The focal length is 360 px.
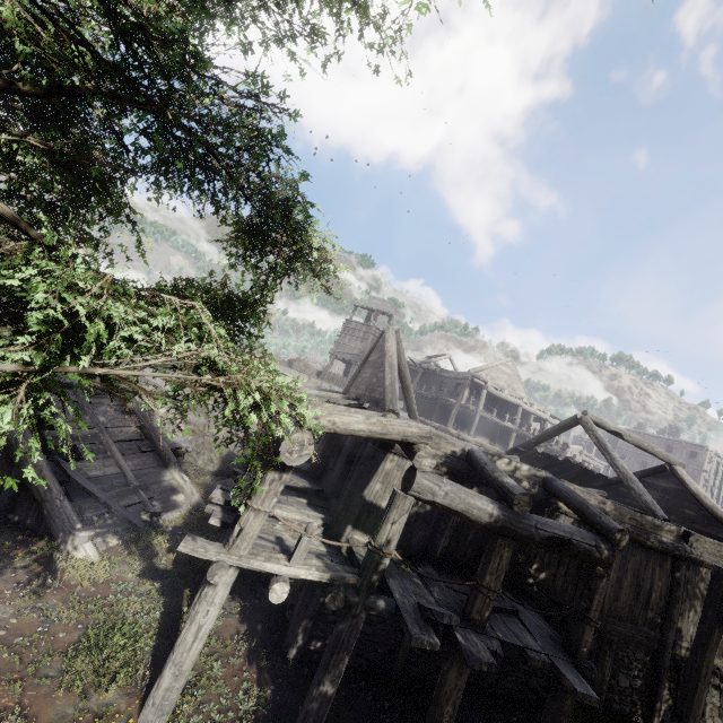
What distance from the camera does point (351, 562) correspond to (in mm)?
7809

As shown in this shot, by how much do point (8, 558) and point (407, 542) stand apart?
9.10m

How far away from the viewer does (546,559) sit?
946cm

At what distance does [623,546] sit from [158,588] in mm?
10510

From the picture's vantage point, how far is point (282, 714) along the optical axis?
21.7 ft

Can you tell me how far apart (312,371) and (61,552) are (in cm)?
2840

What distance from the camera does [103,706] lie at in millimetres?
5766

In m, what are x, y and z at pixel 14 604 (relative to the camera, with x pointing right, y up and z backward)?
(-6.76, -4.74, -7.04)

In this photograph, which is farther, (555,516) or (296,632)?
(555,516)

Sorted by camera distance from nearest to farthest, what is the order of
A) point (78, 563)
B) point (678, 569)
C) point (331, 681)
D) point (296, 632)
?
point (331, 681), point (296, 632), point (78, 563), point (678, 569)

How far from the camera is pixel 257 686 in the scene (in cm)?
701

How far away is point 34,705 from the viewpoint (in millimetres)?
5465

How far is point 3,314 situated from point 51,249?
1.03 meters

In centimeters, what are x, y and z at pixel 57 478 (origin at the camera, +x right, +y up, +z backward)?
(-834, -320, -990)

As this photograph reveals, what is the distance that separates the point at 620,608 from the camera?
32.2ft

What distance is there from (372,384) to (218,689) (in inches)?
332

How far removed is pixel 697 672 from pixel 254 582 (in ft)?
35.0

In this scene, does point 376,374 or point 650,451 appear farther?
point 650,451

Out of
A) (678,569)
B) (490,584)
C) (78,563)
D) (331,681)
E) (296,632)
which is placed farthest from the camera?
(678,569)

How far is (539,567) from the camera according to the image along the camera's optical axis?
941cm

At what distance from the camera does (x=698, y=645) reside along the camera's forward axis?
8.10m

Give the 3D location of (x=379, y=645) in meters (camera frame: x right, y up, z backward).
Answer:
(0.41, -6.62, -8.42)

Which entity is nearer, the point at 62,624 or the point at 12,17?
the point at 12,17
